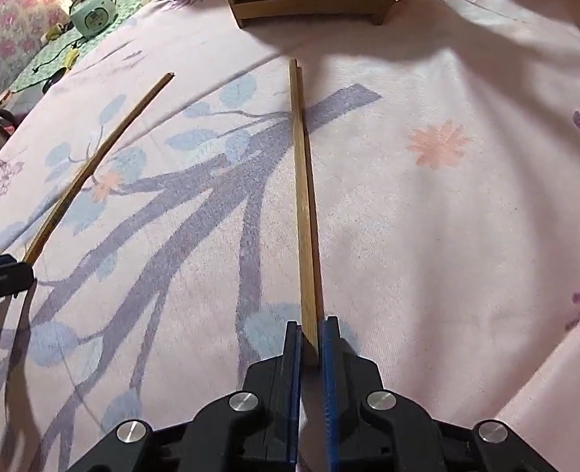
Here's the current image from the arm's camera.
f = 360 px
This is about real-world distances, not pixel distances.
Operator: How much distance lies between the point at (x=11, y=164) and the point at (x=55, y=321), point to point?
Robot: about 24.8 cm
Operator: What's the camera's distance to the point at (x=343, y=412)?
Robot: about 7.7 cm
Operator: Given the point at (x=382, y=456) and the point at (x=502, y=325), return the one farther from the camera.
Robot: the point at (x=502, y=325)
Operator: whats closer to the camera the point at (x=55, y=321) or the point at (x=164, y=344)
Robot: the point at (x=164, y=344)
Operator: For this image, determine the depth of the point at (x=11, y=164).
Robot: about 29.6 cm
Operator: Is the point at (x=227, y=314) more distant from the camera than 7 cm? (yes/no)
Robot: yes
Operator: What distance separates the point at (x=382, y=456) from the point at (x=164, y=344)?
Robot: about 10.8 cm
Operator: The point at (x=343, y=412) to the point at (x=502, y=325), how far?
Robot: about 7.2 cm
